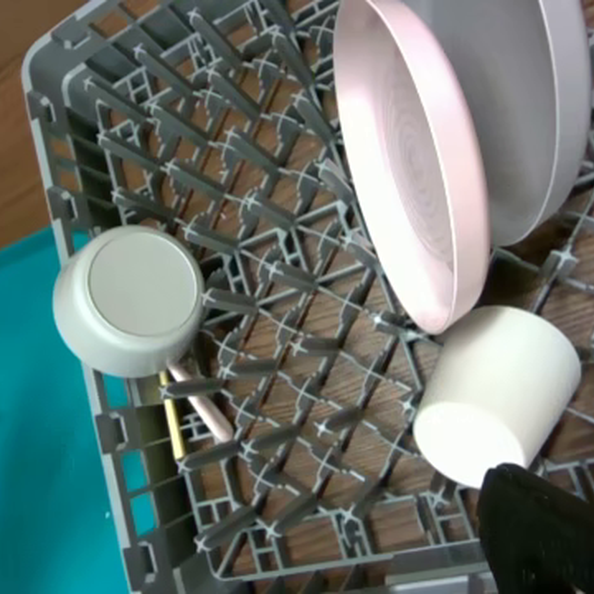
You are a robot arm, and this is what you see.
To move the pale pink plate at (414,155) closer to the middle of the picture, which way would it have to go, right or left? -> left
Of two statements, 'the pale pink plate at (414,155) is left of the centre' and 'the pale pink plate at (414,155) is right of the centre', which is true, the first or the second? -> the second
